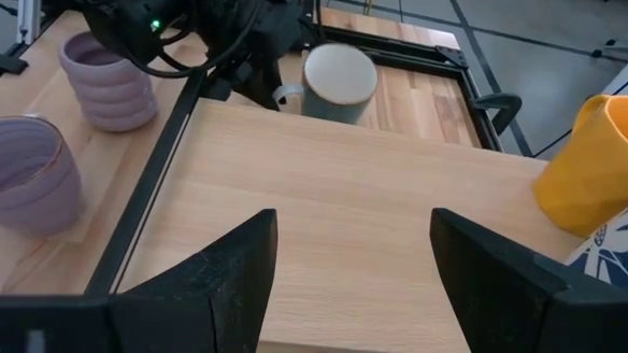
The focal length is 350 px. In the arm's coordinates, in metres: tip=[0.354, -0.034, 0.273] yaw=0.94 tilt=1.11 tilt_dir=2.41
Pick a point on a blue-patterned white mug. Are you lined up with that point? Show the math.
Blue-patterned white mug: at (623, 255)
Where the gripper would land if lowered vertically: (295, 343)
Error right in the picture ≈ 0.197 m
Error up in the picture ≈ 0.045 m
Picture right, in the arm's axes = (cos(yaw), sin(yaw)) = (cos(0.94), sin(0.94)) = (0.590, 0.808)
Picture up, in the arm's axes = (-sin(yaw), cos(yaw)) = (-0.808, 0.590)
Move = error right · picture right + error up · picture up = 0.197 · (0.590, 0.808) + 0.045 · (-0.808, 0.590) = (0.080, 0.186) m
Target = tip + move = (0.354, -0.034) + (0.080, 0.186) = (0.434, 0.152) m
Distance to move = √(0.080² + 0.186²) = 0.202 m
Lined up (within 0.02 m)? 0.202 ≥ 0.02, so no
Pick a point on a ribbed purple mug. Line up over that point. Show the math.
Ribbed purple mug: at (32, 184)
Where the gripper would land if lowered vertically: (295, 343)
Error right in the picture ≈ -0.228 m
Error up in the picture ≈ 0.122 m
Picture right, in the arm's axes = (cos(yaw), sin(yaw)) = (cos(0.94), sin(0.94)) = (0.590, 0.808)
Picture up, in the arm's axes = (-sin(yaw), cos(yaw)) = (-0.808, 0.590)
Move = error right · picture right + error up · picture up = -0.228 · (0.590, 0.808) + 0.122 · (-0.808, 0.590) = (-0.233, -0.112) m
Target = tip + move = (0.354, -0.034) + (-0.233, -0.112) = (0.121, -0.146) m
Distance to move = √((-0.233)² + (-0.112)²) = 0.259 m
Lined up to begin with (within 0.02 m)? 0.259 ≥ 0.02, so no
